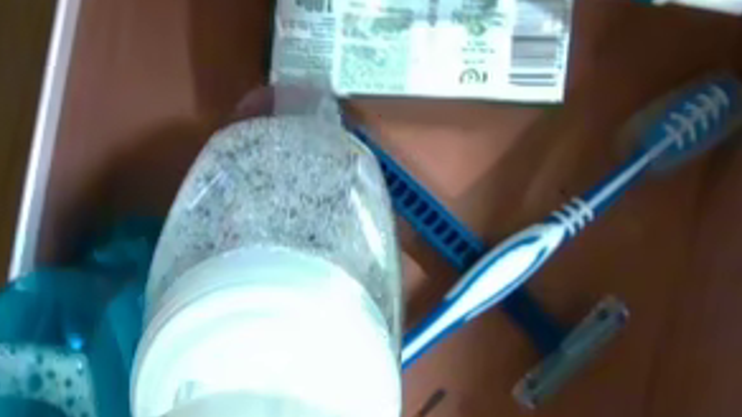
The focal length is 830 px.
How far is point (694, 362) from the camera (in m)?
0.25
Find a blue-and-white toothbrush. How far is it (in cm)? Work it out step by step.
Location: (679, 128)
Endpoints: (442, 298), (739, 84)
Size in pixels = sqrt((739 - 442)**2 + (298 - 84)**2) = 366 px
Real size ~ 10.8 cm
Depth = focal length * real size / size in pixels = 830 * 10.8 / 366 = 24.5 cm
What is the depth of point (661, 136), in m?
0.25
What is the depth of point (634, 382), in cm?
27.3
